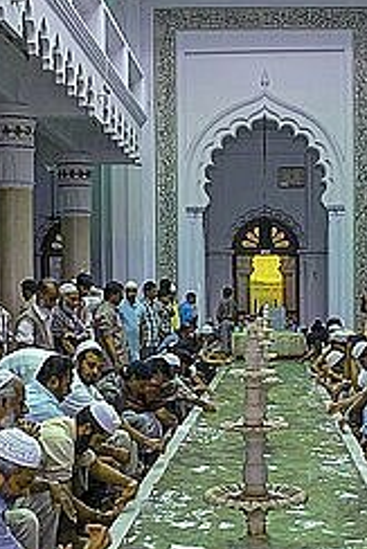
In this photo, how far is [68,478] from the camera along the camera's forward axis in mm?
6171

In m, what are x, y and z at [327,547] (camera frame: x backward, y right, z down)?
(-6.15, 0.66, 1.26)

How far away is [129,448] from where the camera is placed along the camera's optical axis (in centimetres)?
792

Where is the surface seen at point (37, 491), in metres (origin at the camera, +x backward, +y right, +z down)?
(-5.76, -0.63, 0.93)

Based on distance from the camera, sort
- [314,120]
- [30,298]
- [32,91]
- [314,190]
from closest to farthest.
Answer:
[30,298] < [32,91] < [314,120] < [314,190]

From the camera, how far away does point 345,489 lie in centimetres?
780

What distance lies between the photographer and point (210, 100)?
20493 mm

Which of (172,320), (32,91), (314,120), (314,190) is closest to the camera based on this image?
(32,91)

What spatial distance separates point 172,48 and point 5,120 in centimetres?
796

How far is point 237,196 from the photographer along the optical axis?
2699cm

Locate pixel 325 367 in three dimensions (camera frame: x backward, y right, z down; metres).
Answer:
(-14.65, 1.54, 1.02)

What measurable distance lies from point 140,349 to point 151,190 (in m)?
6.79

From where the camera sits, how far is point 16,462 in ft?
14.5

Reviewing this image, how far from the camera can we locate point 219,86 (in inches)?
809

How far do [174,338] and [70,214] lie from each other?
2630 millimetres

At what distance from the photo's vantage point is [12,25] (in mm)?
8751

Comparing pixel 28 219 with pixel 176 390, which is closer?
pixel 176 390

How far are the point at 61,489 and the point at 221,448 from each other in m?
3.76

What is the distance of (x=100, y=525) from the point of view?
6011 mm

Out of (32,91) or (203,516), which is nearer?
(203,516)

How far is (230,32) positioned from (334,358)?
7.78 meters

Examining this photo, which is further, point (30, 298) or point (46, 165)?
point (46, 165)

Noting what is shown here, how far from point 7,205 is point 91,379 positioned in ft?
18.5
